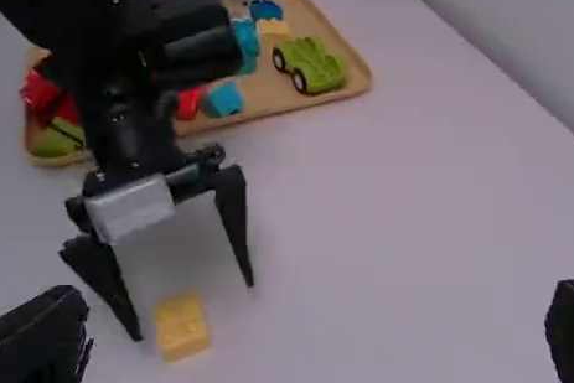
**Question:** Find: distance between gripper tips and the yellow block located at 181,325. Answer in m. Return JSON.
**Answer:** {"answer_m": 0.28}

